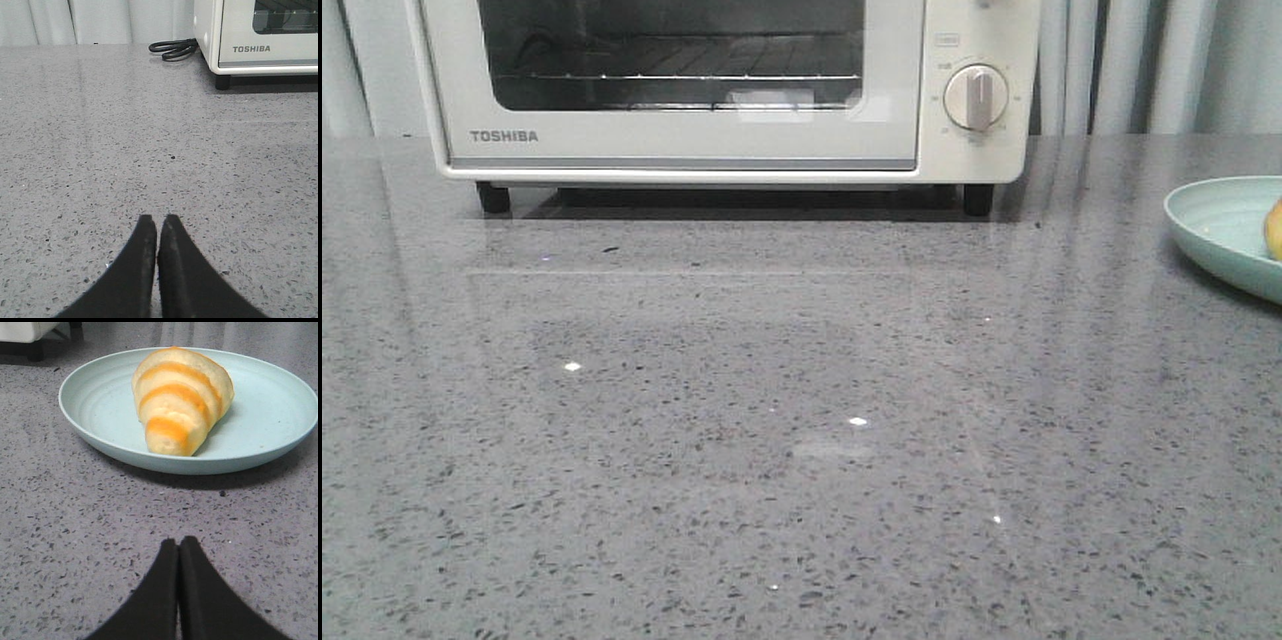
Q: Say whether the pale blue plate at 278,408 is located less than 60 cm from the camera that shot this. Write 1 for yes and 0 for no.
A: 1
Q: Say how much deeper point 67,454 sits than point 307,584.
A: Looks like 8 cm.
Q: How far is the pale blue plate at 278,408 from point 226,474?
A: About 10 cm.
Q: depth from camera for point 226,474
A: Approximately 22 cm.
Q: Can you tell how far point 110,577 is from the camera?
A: That's 16 cm.
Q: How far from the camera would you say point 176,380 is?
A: It's about 23 cm away.
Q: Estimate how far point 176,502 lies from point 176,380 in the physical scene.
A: Close to 9 cm.
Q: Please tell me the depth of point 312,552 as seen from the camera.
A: It's 17 cm away.
